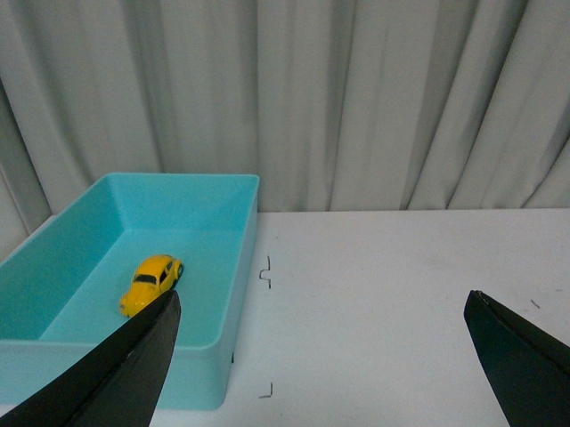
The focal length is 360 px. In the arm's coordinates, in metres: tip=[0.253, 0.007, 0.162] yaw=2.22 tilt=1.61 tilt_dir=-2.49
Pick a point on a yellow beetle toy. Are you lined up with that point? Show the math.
Yellow beetle toy: at (150, 281)
Where the gripper would land if lowered straight down: below the picture
Error right in the picture ≈ -0.159 m
Error up in the picture ≈ 0.252 m
Picture right, in the arm's axes = (cos(yaw), sin(yaw)) = (cos(2.22), sin(2.22)) = (-0.605, 0.797)
Picture up, in the arm's axes = (-sin(yaw), cos(yaw)) = (-0.797, -0.605)
Move = error right · picture right + error up · picture up = -0.159 · (-0.605, 0.797) + 0.252 · (-0.797, -0.605) = (-0.105, -0.279) m
Goal = tip + move = (0.253, 0.007) + (-0.105, -0.279) = (0.148, -0.272) m
Length of the move = √((-0.105)² + (-0.279)²) = 0.298 m
Lined up (within 0.02 m)? 0.298 ≥ 0.02, so no
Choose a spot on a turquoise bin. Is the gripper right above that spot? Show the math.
Turquoise bin: at (233, 293)
Where the gripper would land if lowered straight down: below the picture
Error right in the picture ≈ -0.052 m
Error up in the picture ≈ 0.183 m
Picture right, in the arm's axes = (cos(yaw), sin(yaw)) = (cos(2.22), sin(2.22)) = (-0.605, 0.797)
Picture up, in the arm's axes = (-sin(yaw), cos(yaw)) = (-0.797, -0.605)
Move = error right · picture right + error up · picture up = -0.052 · (-0.605, 0.797) + 0.183 · (-0.797, -0.605) = (-0.114, -0.152) m
Goal = tip + move = (0.253, 0.007) + (-0.114, -0.152) = (0.139, -0.145) m
Length of the move = √((-0.114)² + (-0.152)²) = 0.190 m
Lined up (within 0.02 m)? 0.190 ≥ 0.02, so no
